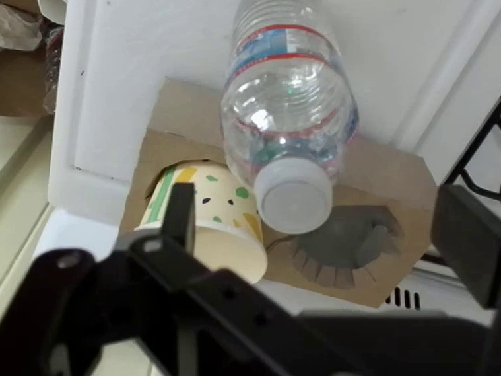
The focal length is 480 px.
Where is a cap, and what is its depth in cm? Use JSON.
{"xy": [293, 187], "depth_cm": 17.0}
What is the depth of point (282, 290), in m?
0.465
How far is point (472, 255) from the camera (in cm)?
13.6
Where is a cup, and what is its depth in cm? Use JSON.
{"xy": [228, 228], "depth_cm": 28.3}
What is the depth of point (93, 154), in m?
0.414
